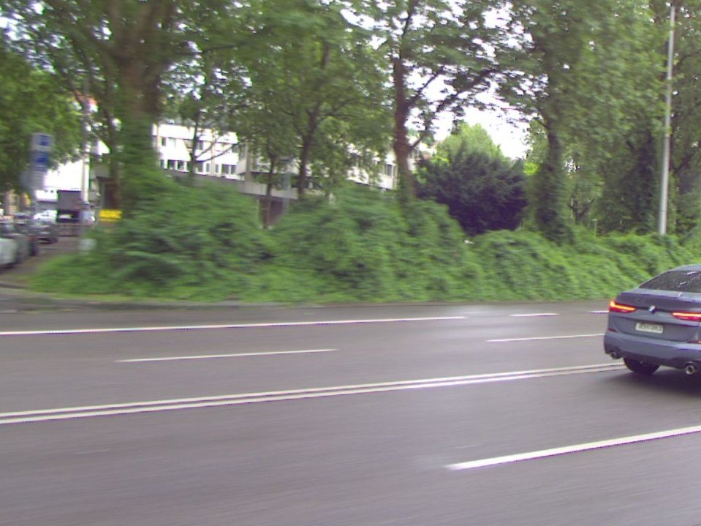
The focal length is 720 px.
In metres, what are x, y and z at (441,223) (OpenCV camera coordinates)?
(3.00, -1.25, 23.51)

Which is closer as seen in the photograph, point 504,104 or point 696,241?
point 504,104

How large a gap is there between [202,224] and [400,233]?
598 cm

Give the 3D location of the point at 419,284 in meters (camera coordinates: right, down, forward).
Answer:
(2.10, 0.62, 21.39)

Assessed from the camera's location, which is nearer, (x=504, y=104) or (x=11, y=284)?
(x=11, y=284)

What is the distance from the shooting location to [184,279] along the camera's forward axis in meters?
19.0

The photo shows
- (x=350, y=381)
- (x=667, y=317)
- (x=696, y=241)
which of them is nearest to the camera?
(x=667, y=317)

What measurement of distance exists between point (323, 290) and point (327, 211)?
7.60 ft

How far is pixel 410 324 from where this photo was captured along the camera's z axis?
13697 millimetres

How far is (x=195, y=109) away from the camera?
50.0 m

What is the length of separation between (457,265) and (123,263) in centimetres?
975

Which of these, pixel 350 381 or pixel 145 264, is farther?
pixel 145 264

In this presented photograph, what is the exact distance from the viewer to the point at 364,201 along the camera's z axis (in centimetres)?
2178

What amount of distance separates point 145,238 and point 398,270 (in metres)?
7.27

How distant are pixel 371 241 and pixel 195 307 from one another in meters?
6.05

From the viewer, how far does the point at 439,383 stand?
7744mm

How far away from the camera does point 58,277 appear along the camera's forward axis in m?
19.3

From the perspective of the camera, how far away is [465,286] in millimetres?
22036

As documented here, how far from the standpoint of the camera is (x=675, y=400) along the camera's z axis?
714 cm

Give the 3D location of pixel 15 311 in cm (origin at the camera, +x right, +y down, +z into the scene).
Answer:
(-632, 88, 1446)

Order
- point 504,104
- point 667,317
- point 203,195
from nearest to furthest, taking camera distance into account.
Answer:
point 667,317 → point 203,195 → point 504,104

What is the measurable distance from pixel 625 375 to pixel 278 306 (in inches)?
394

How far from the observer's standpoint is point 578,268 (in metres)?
25.4
